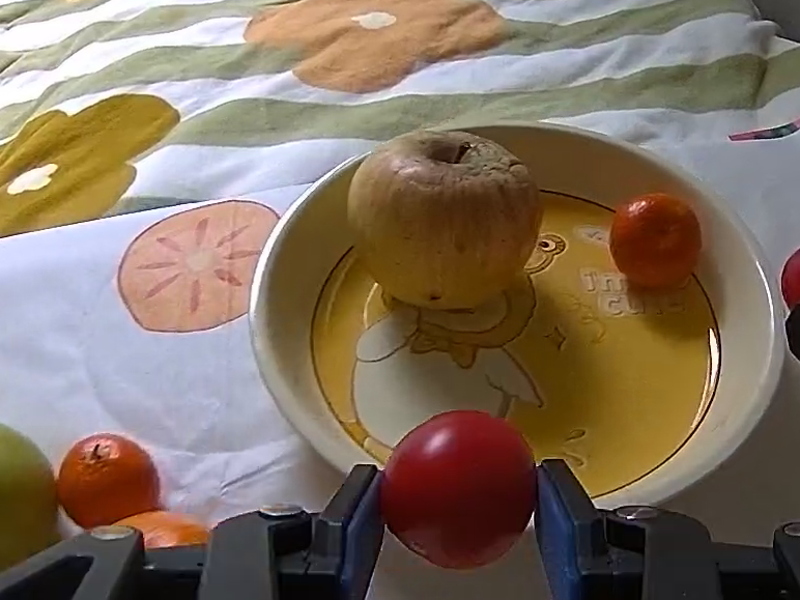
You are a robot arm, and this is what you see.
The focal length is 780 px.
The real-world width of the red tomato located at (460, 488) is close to 3 centimetres.
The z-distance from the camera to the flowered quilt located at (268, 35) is 81 centimetres.
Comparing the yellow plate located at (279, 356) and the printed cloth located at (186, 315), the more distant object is the printed cloth.
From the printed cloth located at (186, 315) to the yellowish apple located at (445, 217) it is 13 centimetres.
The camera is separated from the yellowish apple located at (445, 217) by 26 centimetres.
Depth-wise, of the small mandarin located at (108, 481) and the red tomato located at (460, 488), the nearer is the red tomato.
